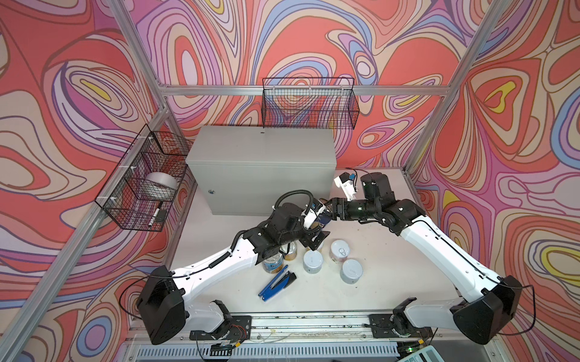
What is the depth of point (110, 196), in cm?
63.2
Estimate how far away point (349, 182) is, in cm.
67.7
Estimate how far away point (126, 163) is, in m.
0.725
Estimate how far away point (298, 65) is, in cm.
88.1
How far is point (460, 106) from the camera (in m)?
0.909
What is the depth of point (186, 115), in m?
1.020
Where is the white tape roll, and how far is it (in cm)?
(156, 184), 69.8 cm
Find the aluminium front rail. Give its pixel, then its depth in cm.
(278, 337), 73.4 cm
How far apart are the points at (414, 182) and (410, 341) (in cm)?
79.7
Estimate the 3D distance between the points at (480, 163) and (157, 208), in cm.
113.9
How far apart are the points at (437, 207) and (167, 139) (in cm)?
126.1
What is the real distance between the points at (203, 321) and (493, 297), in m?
0.624
